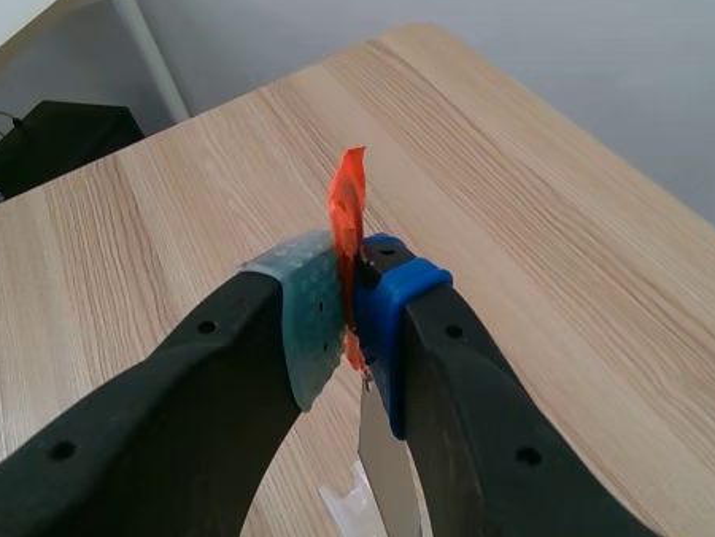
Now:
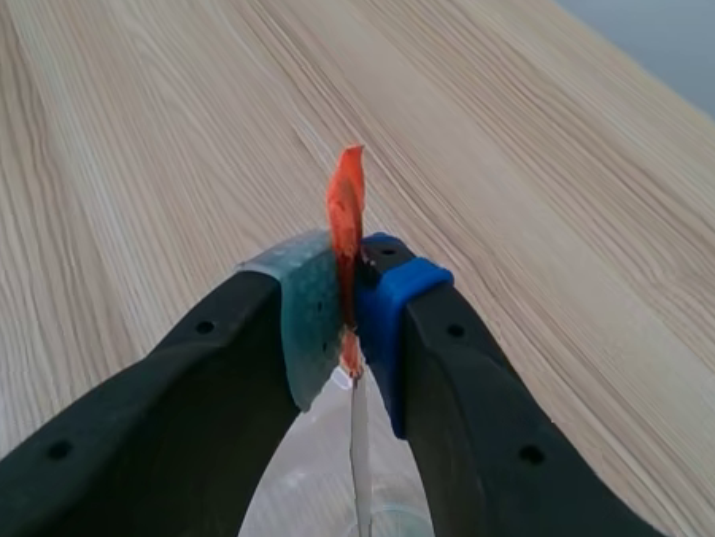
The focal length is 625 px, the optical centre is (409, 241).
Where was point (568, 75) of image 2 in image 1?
[585, 196]
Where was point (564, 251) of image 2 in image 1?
[583, 366]
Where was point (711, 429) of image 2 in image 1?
[709, 523]
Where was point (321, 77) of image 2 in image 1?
[376, 218]
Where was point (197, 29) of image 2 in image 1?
[274, 182]
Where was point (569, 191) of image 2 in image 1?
[587, 309]
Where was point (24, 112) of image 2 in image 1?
[147, 270]
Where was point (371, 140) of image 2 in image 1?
hidden
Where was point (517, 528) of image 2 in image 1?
on the gripper
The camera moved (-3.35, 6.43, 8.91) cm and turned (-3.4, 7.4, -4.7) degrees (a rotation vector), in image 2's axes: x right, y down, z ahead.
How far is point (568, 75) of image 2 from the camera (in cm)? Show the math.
Match in image 1: (585, 196)
Lens distortion: small
Corrected for the turn = (585, 196) rotated by (3.4, -7.4, 4.7) degrees = (506, 171)
Disparity in y = 171 - 75 = 96 px
Pixels from centre = 171 - 241 = -70 px
Depth = (focal length · move down - pixels from centre · move ahead) / disparity = (625 · 6.43 - (-70) · 8.91) / 96 = (4018.75 - (-623.7)) / 96 = 4642.45 / 96 = 48.4 cm
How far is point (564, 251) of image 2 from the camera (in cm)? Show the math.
Match in image 1: (583, 366)
Lens distortion: small
Corrected for the turn = (583, 366) rotated by (3.4, -7.4, 4.7) degrees = (488, 335)
Disparity in y = 335 - 251 = 84 px
Pixels from centre = 335 - 241 = 94 px
Depth = (focal length · move down - pixels from centre · move ahead) / disparity = (625 · 6.43 - 94 · 8.91) / 84 = (4018.75 - 837.54) / 84 = 3181.21 / 84 = 37.9 cm
